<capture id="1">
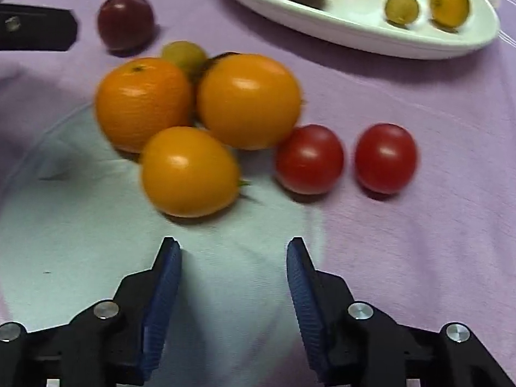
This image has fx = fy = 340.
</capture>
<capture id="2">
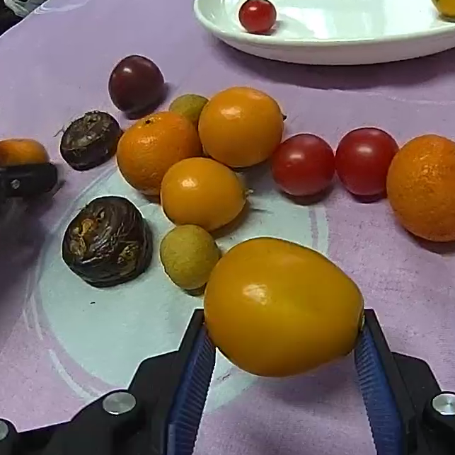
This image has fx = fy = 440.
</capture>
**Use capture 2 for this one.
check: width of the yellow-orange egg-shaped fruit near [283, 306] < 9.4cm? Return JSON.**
{"estimate": true}

